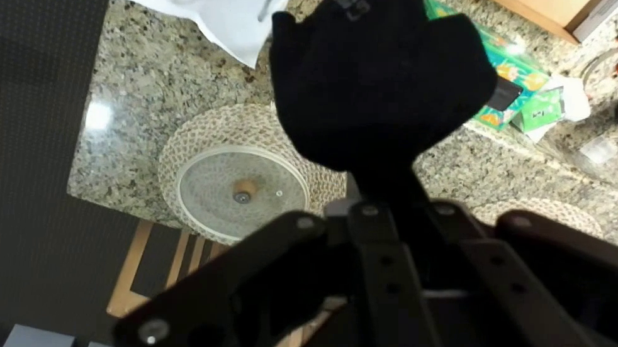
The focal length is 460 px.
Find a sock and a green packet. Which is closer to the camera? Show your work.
Sock: at (386, 74), depth: about 13.8 cm
Green packet: at (520, 70), depth: about 73.5 cm
Depths: 13.8 < 73.5
Answer: sock
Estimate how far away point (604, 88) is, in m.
0.86
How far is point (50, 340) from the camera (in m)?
3.08
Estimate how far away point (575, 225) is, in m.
0.93
